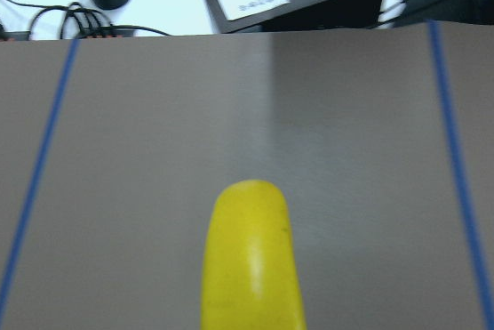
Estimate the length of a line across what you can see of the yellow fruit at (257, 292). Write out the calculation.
Actual span ≈ 3.4 cm
Edge pixels: (202, 296), (298, 290)
Span in pixels = √((298 - 202)² + (296 - 290)²) = 96 px
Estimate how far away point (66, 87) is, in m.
0.456
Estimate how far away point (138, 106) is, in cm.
43.4
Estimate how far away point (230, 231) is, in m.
0.151
